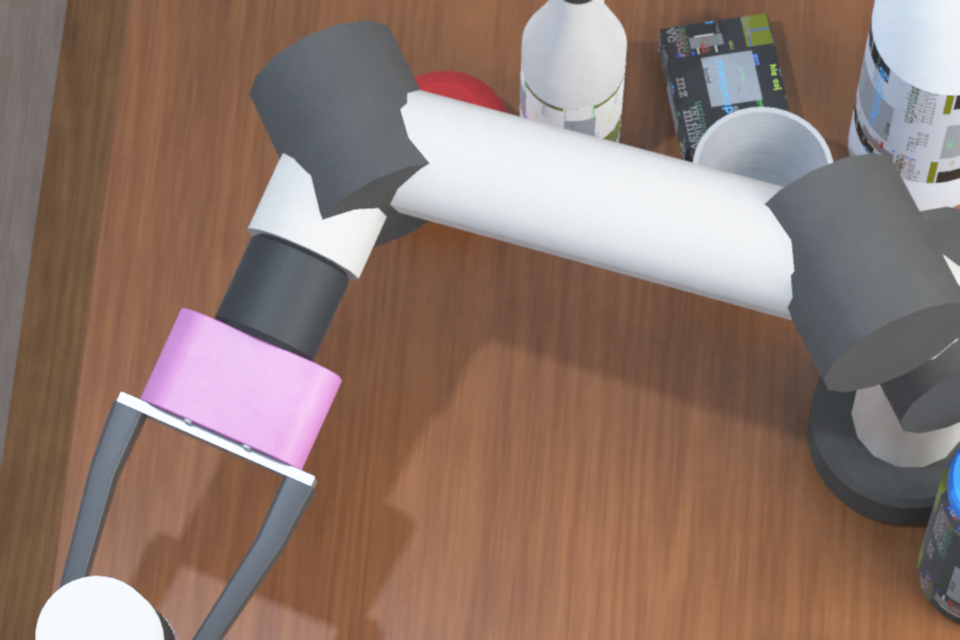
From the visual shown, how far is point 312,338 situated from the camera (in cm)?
217.3

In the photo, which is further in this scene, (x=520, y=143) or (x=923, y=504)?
(x=923, y=504)

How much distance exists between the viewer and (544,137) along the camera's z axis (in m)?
2.156

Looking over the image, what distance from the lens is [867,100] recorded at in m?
2.383

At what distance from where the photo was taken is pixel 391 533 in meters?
2.371

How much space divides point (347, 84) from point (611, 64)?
0.217m

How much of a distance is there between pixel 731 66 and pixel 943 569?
13.95 inches

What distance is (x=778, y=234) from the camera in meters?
2.109

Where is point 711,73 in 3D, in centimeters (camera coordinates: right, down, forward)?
(13.9, -14.8, 246.2)

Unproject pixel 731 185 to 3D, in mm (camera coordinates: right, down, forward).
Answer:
(131, -70, 2130)

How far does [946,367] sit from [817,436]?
7.35 inches

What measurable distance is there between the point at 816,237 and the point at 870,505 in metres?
0.303

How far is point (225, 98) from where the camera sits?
97.79 inches

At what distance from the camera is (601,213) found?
213.4cm

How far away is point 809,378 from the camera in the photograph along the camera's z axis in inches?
94.95

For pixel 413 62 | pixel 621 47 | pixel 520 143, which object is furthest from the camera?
pixel 413 62

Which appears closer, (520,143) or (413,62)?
(520,143)

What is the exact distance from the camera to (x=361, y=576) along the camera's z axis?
7.744 ft

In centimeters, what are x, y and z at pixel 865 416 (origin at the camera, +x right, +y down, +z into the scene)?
(21.9, 5.5, 232.6)

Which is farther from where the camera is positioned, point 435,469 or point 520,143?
point 435,469

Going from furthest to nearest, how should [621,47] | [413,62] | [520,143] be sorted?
[413,62], [621,47], [520,143]

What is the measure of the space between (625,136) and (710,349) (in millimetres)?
148

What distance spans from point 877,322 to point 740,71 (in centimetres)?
41.9
